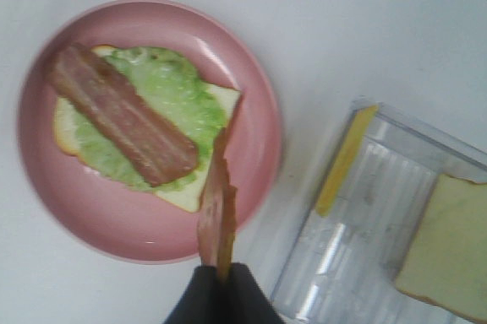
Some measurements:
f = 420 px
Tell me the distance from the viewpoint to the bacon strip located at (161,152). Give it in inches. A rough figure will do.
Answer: 13
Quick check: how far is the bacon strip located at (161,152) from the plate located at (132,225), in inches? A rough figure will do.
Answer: 3
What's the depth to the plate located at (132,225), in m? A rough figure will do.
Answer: 0.35
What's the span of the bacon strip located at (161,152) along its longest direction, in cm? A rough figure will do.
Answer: 13
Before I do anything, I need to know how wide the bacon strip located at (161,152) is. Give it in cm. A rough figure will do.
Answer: 4
